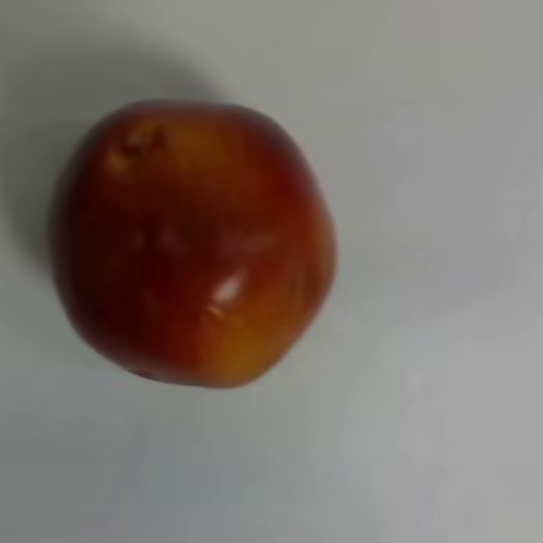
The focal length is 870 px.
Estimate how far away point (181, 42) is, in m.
0.256
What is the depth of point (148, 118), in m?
0.206
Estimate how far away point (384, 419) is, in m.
0.283
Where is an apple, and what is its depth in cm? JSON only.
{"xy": [191, 233], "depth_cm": 19.3}
